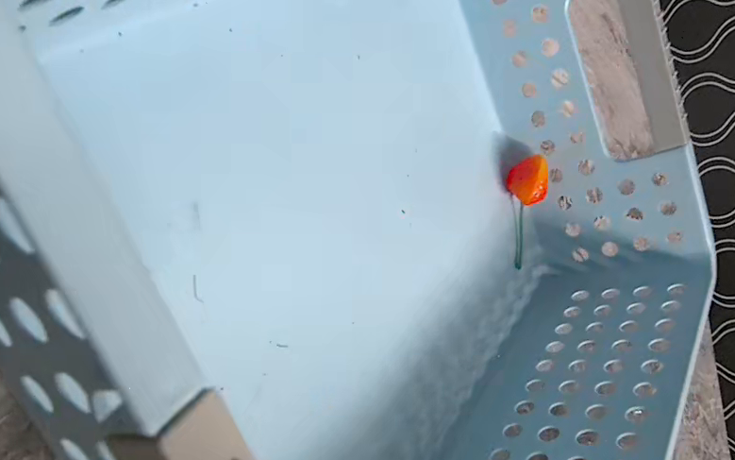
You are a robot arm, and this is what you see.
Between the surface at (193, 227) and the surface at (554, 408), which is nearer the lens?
surface at (193, 227)

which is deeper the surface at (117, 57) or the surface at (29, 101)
surface at (117, 57)

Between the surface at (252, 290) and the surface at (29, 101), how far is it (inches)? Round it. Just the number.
5

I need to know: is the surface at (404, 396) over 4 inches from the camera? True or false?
true

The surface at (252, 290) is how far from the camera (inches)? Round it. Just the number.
8

